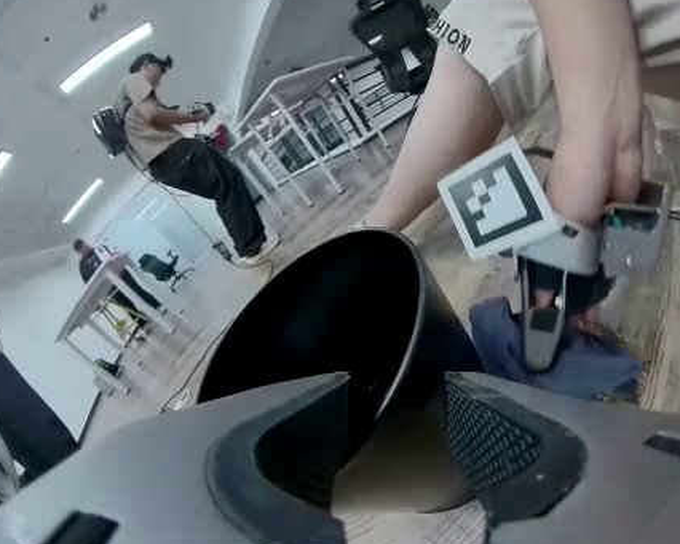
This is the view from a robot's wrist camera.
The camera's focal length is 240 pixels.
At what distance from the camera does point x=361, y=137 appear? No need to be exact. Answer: approx. 261 centimeters
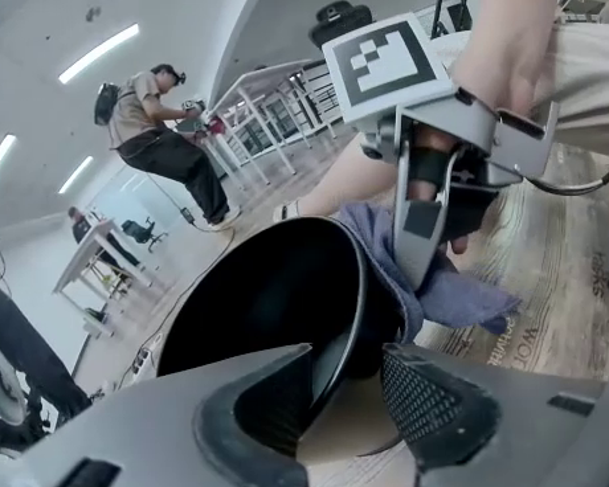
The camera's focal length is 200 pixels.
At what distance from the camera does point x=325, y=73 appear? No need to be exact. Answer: approx. 228 centimeters
